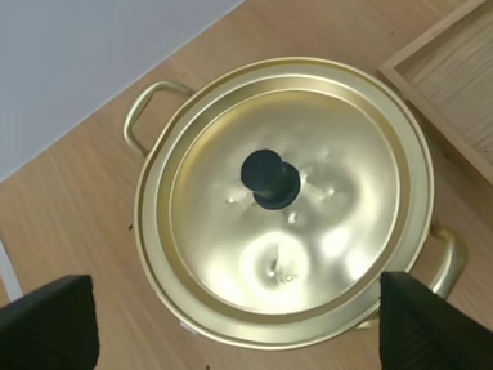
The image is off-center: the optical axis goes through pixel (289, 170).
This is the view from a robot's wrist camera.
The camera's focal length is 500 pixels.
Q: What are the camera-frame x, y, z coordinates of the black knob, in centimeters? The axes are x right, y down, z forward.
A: [-1.0, 0.4, 25.1]
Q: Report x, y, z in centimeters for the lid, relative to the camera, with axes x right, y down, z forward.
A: [1.0, 3.4, 26.3]
